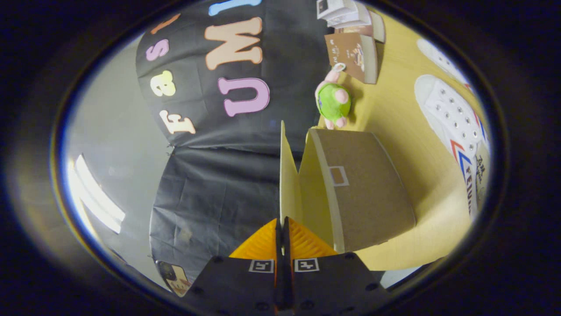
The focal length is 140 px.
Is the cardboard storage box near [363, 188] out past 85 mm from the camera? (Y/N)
Y.
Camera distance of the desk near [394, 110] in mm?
223
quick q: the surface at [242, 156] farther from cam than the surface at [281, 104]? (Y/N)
Y.
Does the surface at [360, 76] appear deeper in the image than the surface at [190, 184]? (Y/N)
N.
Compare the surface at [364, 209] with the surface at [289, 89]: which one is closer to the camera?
surface at [364, 209]
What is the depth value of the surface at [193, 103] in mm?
802
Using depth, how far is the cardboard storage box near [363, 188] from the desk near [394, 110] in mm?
215
